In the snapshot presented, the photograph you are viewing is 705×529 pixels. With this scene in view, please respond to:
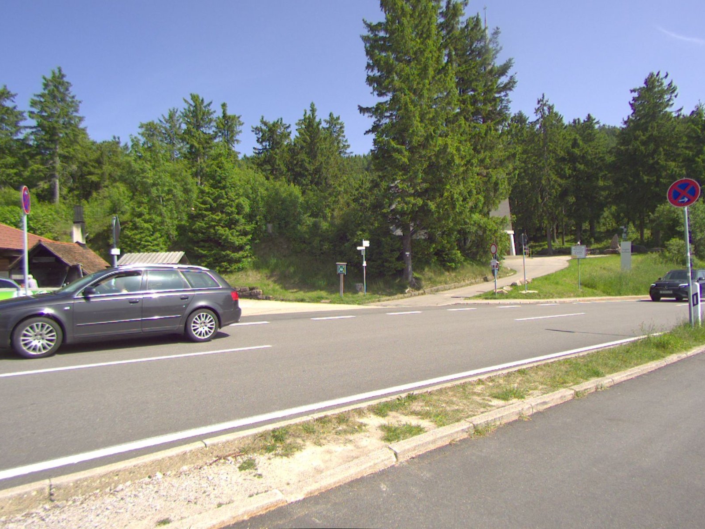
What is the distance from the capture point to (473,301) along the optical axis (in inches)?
773

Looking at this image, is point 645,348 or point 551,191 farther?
point 551,191

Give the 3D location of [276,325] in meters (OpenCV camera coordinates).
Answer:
(-1.81, 1.40, 10.18)

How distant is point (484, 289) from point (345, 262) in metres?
9.31

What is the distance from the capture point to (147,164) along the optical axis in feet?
101

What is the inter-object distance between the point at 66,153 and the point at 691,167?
7614 cm

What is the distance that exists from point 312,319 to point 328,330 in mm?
2134

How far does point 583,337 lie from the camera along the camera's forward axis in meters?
9.06

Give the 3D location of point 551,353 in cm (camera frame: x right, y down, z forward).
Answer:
(308, 133, 687)

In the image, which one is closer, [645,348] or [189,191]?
[645,348]

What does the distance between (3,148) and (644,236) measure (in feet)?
273

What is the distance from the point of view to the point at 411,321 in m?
11.2

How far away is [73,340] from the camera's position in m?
6.84

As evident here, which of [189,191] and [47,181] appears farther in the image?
[47,181]

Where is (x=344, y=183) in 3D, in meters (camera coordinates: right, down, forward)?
(-1.35, -12.56, 69.81)

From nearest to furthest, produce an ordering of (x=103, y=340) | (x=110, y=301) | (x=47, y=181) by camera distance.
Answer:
(x=110, y=301) → (x=103, y=340) → (x=47, y=181)

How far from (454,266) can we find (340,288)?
10227mm

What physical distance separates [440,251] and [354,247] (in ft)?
19.9

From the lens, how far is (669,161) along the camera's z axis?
168ft

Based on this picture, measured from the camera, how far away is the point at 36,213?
116 ft

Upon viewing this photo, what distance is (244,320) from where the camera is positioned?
8931 mm

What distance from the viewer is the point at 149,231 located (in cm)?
2991

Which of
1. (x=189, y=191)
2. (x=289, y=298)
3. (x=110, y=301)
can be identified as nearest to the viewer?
(x=110, y=301)
